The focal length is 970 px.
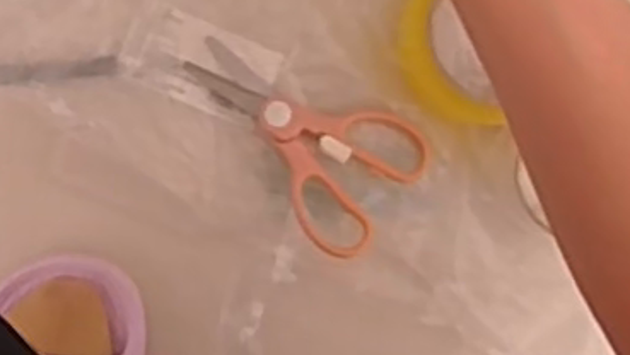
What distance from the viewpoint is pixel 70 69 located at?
0.531 metres

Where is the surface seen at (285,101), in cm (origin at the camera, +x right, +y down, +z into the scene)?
(-1.7, -4.4, 56.4)

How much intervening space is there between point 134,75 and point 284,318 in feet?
0.544

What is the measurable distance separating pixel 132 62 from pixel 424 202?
0.606 ft

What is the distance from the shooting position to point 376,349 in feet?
1.873

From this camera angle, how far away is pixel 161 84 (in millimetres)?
553

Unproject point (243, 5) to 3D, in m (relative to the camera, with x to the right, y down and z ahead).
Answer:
(-0.041, -0.099, 0.558)

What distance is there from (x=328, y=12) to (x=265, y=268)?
0.151 metres

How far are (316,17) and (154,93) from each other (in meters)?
0.103

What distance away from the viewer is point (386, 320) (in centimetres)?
56.7

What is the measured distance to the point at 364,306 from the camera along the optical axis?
1.867 feet

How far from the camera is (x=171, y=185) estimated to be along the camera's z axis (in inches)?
21.56

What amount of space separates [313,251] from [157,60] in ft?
0.468

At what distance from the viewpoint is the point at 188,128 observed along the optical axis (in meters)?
0.552

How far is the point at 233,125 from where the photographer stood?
22.38 inches

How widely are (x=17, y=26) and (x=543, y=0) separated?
320mm

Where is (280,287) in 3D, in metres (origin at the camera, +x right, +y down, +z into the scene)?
(-0.020, 0.065, 0.572)

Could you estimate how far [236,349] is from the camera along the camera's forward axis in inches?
22.46
